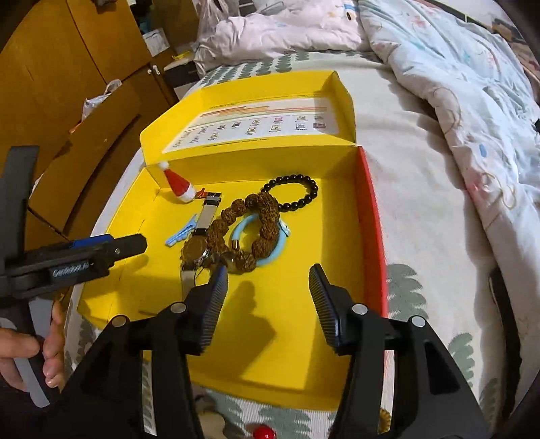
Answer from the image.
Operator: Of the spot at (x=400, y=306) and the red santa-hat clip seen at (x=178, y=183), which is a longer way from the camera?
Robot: The red santa-hat clip seen at (x=178, y=183) is further.
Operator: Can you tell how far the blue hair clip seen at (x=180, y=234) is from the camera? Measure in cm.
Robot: The camera is 25.2 cm from the blue hair clip seen at (x=180, y=234).
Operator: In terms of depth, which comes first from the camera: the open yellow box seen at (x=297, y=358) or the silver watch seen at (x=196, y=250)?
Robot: Closer: the open yellow box
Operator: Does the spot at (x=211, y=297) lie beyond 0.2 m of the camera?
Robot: No
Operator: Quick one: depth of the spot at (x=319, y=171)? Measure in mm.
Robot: It's about 259 mm away.
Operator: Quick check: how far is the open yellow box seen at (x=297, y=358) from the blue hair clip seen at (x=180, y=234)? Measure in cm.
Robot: That's roughly 19.7 cm.
